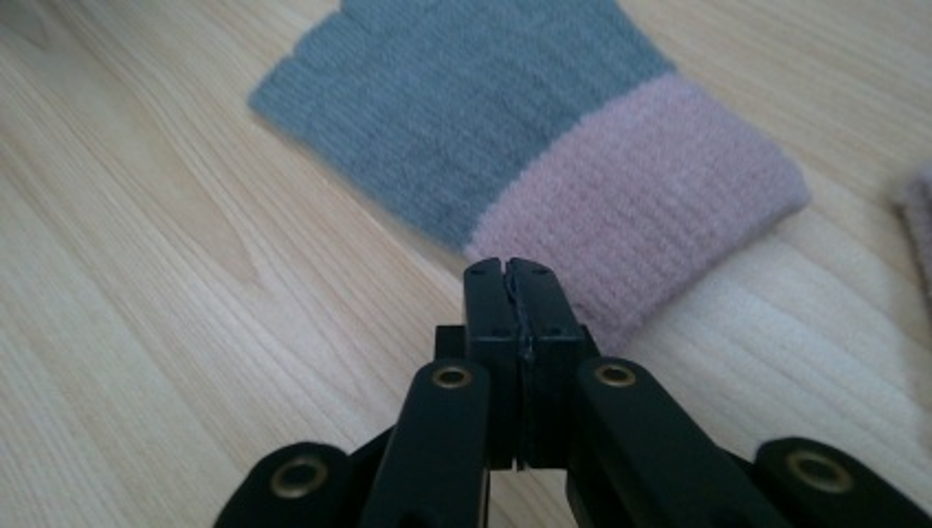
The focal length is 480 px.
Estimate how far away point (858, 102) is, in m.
0.144
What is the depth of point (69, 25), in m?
0.193
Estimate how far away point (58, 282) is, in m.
0.159
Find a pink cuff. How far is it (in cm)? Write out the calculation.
Position in the image: (647, 221)
Opposite edges: (571, 130), (689, 284)
Apparent size = sqrt((689 - 571)**2 + (284 - 130)**2) = 194 px
Physical size ~ 5.2 cm
Depth = focal length * physical size / apparent size = 480 * 5.2 / 194 = 12.9 cm
